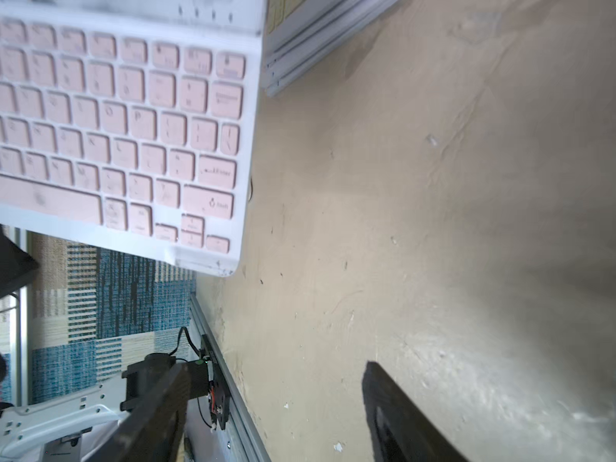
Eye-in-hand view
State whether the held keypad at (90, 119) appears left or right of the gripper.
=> Left
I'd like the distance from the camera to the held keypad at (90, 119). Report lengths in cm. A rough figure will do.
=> About 15 cm
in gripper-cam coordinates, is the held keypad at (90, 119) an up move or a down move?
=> Up
